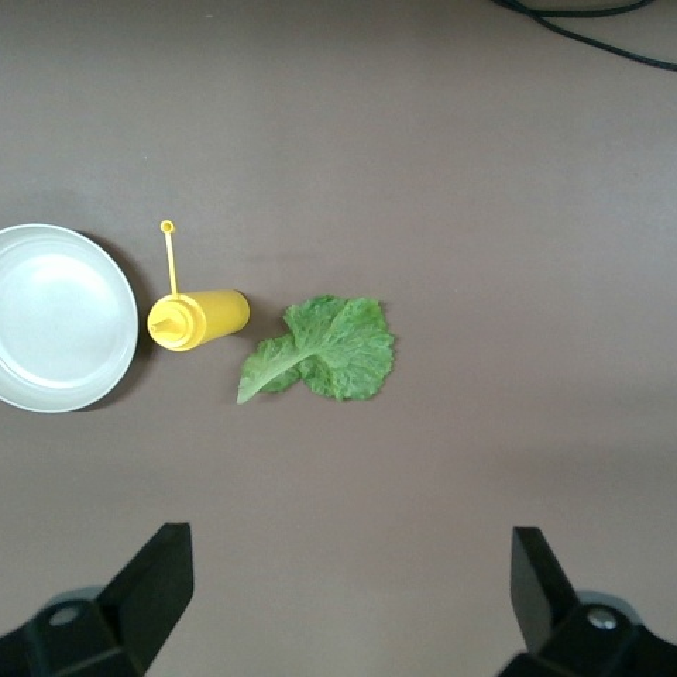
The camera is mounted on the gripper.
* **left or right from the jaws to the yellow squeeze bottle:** left
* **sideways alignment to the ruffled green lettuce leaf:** left: 5.4 cm
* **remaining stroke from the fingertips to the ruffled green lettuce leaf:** 40.8 cm
